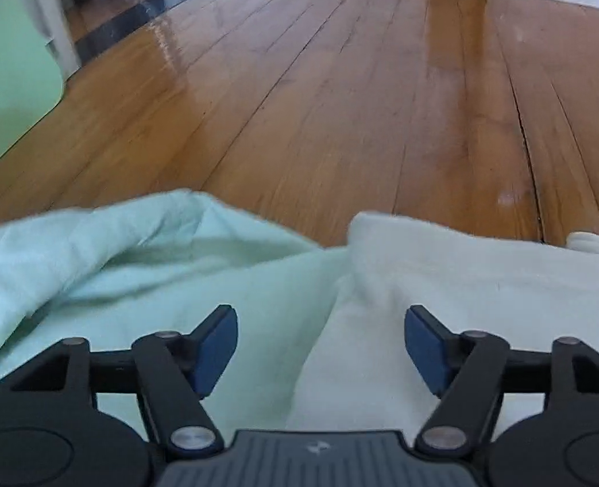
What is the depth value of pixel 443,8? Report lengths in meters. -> 0.787 m.
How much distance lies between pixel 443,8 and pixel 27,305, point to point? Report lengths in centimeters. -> 90.5 cm.
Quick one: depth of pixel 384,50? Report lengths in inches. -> 24.9 in.
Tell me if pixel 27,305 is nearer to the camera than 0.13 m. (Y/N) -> N.
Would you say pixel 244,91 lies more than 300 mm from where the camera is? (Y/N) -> Y.
